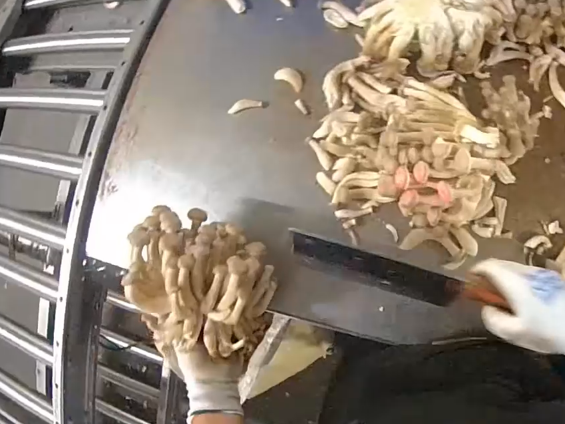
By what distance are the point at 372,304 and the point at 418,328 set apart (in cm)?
7.1

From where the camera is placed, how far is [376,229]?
536 millimetres

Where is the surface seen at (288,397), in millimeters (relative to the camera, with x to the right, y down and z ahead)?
(2, 654, 1363)

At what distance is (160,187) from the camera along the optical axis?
628mm

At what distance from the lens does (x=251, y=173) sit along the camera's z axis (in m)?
0.590

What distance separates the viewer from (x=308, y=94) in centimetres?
57.8

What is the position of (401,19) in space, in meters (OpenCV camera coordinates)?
(0.129, -0.245, 0.457)

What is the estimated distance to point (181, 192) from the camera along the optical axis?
61.6cm

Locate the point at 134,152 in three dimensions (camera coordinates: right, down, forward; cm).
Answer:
(-24.7, -10.4, 64.2)

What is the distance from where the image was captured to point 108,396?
5.013 feet

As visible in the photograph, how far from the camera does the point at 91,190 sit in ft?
2.136

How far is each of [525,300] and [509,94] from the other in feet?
0.959

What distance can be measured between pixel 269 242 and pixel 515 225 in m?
0.346

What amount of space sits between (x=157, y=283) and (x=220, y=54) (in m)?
0.373

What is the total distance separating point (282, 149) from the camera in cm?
57.7

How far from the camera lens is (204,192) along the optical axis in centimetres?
61.1

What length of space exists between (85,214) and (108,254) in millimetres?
86
